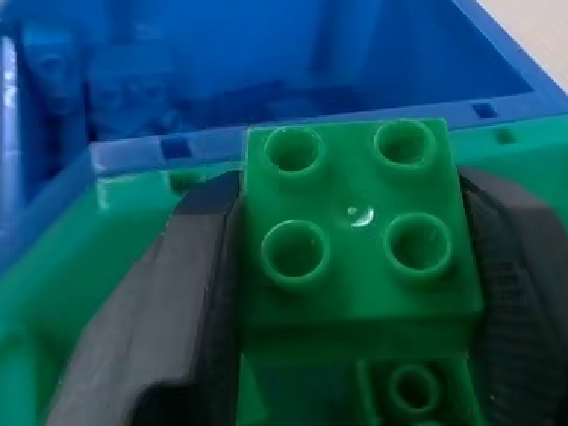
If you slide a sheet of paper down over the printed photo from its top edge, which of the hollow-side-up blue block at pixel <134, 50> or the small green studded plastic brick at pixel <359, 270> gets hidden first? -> the hollow-side-up blue block
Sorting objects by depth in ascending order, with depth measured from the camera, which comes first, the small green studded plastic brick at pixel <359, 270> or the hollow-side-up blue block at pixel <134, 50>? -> the small green studded plastic brick
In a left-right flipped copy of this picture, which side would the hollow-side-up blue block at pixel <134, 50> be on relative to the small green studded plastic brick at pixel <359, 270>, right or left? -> right
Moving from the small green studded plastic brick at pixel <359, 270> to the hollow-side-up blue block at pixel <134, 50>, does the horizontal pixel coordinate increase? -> no
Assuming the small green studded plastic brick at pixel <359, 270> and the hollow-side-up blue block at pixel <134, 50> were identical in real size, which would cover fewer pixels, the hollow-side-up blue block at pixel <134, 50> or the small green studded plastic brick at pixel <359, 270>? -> the hollow-side-up blue block
